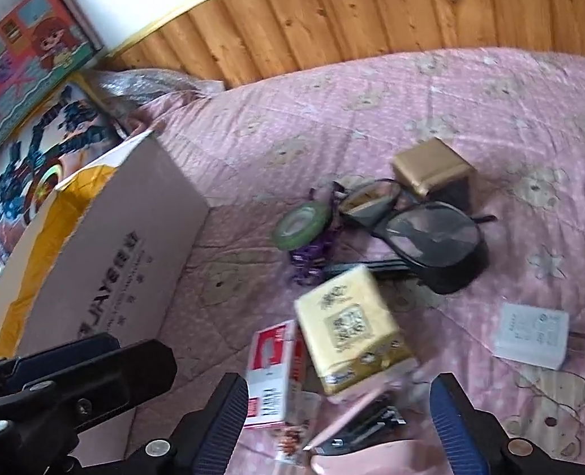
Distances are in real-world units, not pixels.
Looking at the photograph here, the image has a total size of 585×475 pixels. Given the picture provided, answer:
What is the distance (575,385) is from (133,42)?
97.2 cm

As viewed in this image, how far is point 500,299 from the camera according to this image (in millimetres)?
189

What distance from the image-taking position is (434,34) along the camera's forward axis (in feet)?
1.677

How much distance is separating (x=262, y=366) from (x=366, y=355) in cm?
7.1

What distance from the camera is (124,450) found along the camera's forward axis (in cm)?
22.9

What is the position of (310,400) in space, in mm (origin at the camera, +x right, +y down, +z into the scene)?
(10, 98, 196)

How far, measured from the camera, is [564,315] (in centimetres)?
15.3

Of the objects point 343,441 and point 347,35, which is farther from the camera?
point 347,35

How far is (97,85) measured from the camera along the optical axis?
2.423 feet

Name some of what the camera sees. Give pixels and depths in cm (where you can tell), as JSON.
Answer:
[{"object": "pink stapler", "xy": [367, 447]}, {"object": "white charger", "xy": [531, 337], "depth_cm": 15.7}, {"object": "clear tube", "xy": [289, 473]}, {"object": "yellow tissue pack", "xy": [350, 337]}, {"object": "gold box", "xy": [431, 167], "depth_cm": 23.8}, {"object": "open white cardboard box", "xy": [123, 255], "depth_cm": 26.9}]

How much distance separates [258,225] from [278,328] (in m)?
0.122

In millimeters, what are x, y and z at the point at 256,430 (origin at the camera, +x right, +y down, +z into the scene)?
(-27, 123, 203)

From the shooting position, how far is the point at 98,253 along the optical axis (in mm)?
249

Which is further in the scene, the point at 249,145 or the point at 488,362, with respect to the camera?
the point at 249,145

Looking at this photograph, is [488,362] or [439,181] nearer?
[488,362]

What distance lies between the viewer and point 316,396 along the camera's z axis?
0.196m

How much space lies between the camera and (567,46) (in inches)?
12.85

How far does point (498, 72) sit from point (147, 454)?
1.564ft
